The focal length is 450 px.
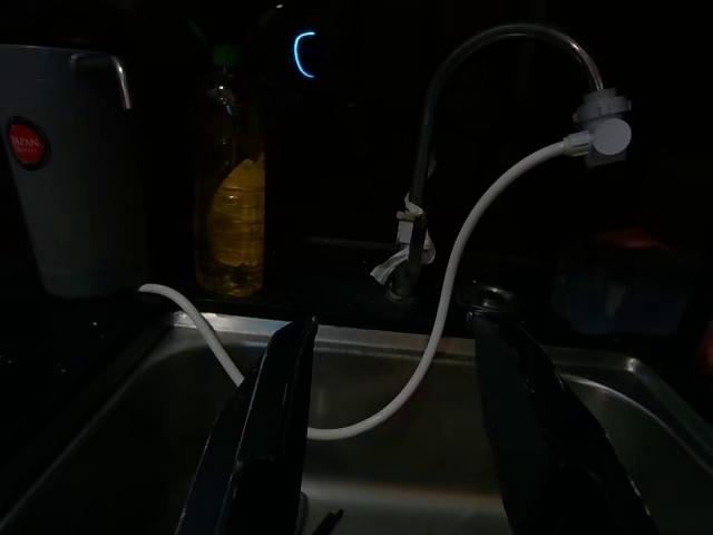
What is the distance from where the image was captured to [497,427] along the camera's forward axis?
0.085m

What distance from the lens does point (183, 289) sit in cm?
49.9

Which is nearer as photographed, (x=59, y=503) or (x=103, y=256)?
(x=59, y=503)

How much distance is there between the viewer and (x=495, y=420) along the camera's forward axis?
0.087 m

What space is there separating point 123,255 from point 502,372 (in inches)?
17.74

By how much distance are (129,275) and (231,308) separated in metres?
0.108

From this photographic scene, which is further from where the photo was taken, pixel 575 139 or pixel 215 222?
pixel 215 222

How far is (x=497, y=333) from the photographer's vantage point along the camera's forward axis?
0.092m

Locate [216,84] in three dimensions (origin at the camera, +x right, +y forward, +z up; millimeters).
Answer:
(-134, 433, 168)

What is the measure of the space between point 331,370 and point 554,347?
0.789 ft

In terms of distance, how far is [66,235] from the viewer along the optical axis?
0.421 metres

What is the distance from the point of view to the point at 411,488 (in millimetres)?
501

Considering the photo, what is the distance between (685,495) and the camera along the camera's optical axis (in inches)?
14.67

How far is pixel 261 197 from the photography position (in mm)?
472

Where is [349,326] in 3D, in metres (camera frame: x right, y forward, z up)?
(-0.007, 0.482, -0.072)

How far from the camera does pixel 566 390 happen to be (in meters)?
0.076

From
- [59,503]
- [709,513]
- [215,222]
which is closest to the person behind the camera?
[59,503]

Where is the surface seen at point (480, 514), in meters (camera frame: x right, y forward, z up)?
(0.137, 0.487, -0.281)

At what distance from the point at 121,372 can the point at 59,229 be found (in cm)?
15.0

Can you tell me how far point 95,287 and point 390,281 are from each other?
0.307 m

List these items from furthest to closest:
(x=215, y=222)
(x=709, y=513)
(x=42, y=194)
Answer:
(x=215, y=222)
(x=42, y=194)
(x=709, y=513)

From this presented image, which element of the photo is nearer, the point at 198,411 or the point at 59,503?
the point at 59,503

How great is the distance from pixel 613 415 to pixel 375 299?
10.54 inches
